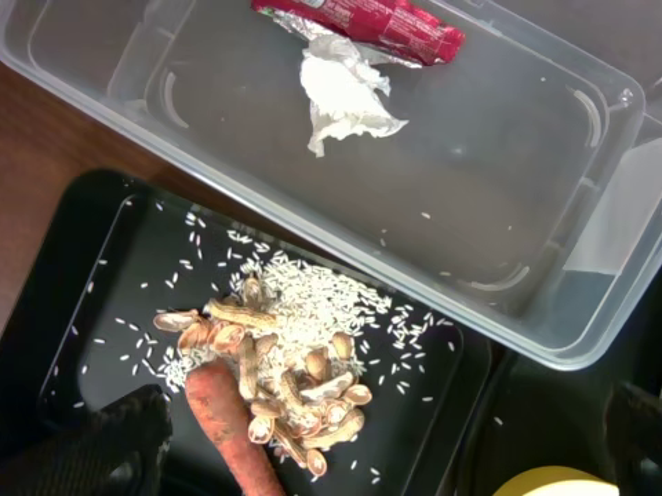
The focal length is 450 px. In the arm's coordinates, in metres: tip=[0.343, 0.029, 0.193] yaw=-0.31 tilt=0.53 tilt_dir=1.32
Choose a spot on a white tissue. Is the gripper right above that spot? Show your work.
White tissue: at (341, 80)
Spot straight below the gripper: (396, 322)
Gap right in the picture ≈ -0.033 m
Gap up in the picture ≈ 0.143 m
Picture right, in the arm's axes = (cos(yaw), sin(yaw)) = (cos(-0.31), sin(-0.31)) = (0.952, -0.305)
Picture up, in the arm's axes = (-sin(yaw), cos(yaw)) = (0.305, 0.952)
Move = gap right × picture right + gap up × picture up = -0.033 × (0.952, -0.305) + 0.143 × (0.305, 0.952) = (0.012, 0.146) m
Target = tip + move = (0.343, 0.029) + (0.012, 0.146) = (0.355, 0.175) m
Distance to move = √(0.012² + 0.146²) = 0.146 m
Lined up (within 0.02 m)? 0.146 ≥ 0.02, so no
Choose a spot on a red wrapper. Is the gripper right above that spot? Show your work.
Red wrapper: at (390, 25)
Spot straight below the gripper: (396, 322)
Gap right in the picture ≈ -0.006 m
Gap up in the picture ≈ 0.196 m
Picture right, in the arm's axes = (cos(yaw), sin(yaw)) = (cos(-0.31), sin(-0.31)) = (0.952, -0.305)
Picture up, in the arm's axes = (-sin(yaw), cos(yaw)) = (0.305, 0.952)
Move = gap right × picture right + gap up × picture up = -0.006 × (0.952, -0.305) + 0.196 × (0.305, 0.952) = (0.054, 0.188) m
Target = tip + move = (0.343, 0.029) + (0.054, 0.188) = (0.397, 0.217) m
Distance to move = √(0.054² + 0.188²) = 0.196 m
Lined up (within 0.02 m)? 0.196 ≥ 0.02, so no
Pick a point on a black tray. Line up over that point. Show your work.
Black tray: at (117, 243)
Spot straight below the gripper: (396, 322)
Gap right in the picture ≈ -0.190 m
Gap up in the picture ≈ 0.049 m
Picture right, in the arm's axes = (cos(yaw), sin(yaw)) = (cos(-0.31), sin(-0.31)) = (0.952, -0.305)
Picture up, in the arm's axes = (-sin(yaw), cos(yaw)) = (0.305, 0.952)
Move = gap right × picture right + gap up × picture up = -0.190 × (0.952, -0.305) + 0.049 × (0.305, 0.952) = (-0.166, 0.105) m
Target = tip + move = (0.343, 0.029) + (-0.166, 0.105) = (0.177, 0.134) m
Distance to move = √((-0.166)² + 0.105²) = 0.196 m
Lined up before the move (within 0.02 m)? 0.196 ≥ 0.02, so no
